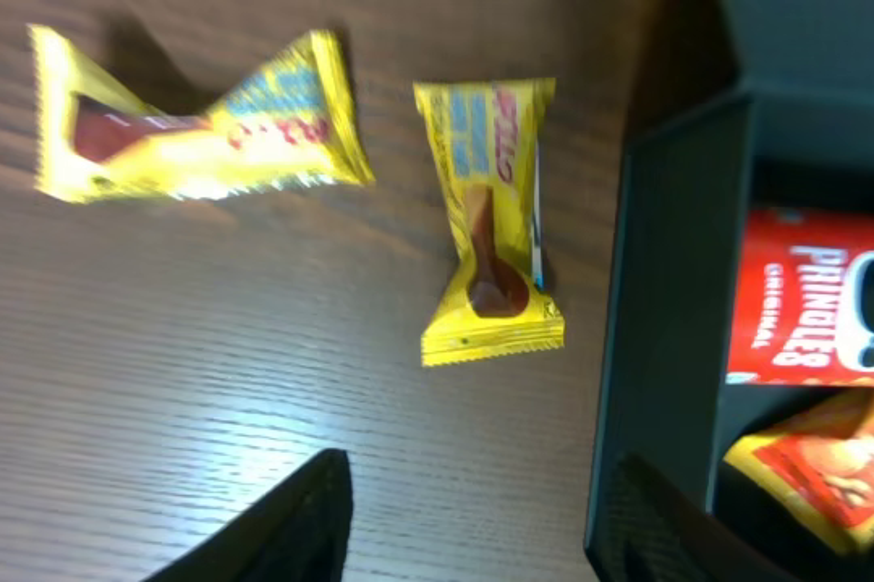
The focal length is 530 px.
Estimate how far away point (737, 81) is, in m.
0.147
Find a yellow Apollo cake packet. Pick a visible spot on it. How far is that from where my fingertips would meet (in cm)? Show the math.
Where the fingertips would meet: at (470, 477), depth: about 9.5 cm
Yellow Apollo cake packet: at (496, 317), depth: about 19.0 cm
Forward = object depth - fingertip depth = 19.0 - 9.5 = 9.5 cm
Right of the fingertips: about 0.8 cm
Down from the fingertips: about -2.4 cm
Straight-line distance = sqrt(forward^2 + right^2 + down^2) = sqrt(9.5^2 + 0.8^2 + (-2.4)^2) = 9.8 cm
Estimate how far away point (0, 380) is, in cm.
20.0
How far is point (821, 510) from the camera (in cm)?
22.1
